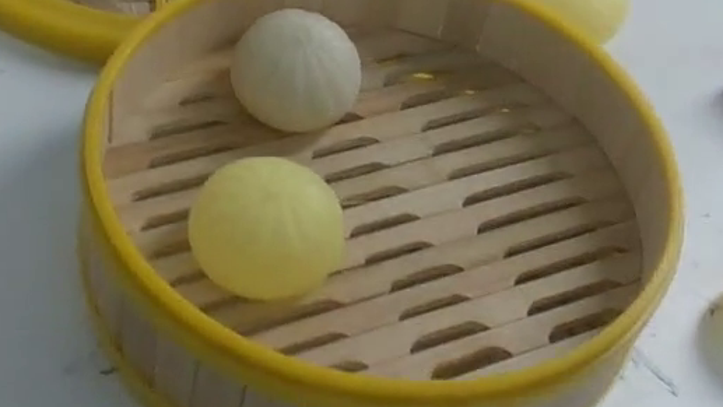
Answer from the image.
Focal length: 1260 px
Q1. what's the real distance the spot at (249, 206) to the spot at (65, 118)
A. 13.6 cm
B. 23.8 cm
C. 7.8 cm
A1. A

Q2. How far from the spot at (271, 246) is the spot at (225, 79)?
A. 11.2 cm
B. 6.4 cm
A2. A

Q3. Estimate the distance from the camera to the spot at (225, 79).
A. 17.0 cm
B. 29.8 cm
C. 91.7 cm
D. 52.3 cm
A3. D

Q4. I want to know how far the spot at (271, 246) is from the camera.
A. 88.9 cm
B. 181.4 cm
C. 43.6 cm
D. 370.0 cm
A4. C

